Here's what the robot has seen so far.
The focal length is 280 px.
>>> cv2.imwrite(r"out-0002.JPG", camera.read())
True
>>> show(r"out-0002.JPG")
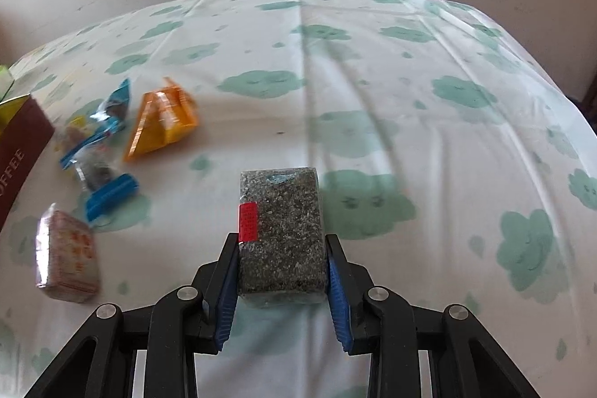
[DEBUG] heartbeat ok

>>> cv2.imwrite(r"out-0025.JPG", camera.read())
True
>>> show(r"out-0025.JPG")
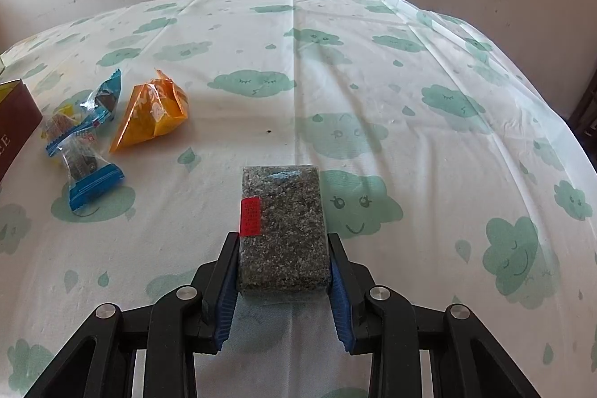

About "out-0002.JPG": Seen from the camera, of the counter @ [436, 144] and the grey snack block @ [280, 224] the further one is the counter.
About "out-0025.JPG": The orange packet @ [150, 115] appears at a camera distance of 6 in.
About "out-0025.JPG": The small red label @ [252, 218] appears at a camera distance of 4 in.
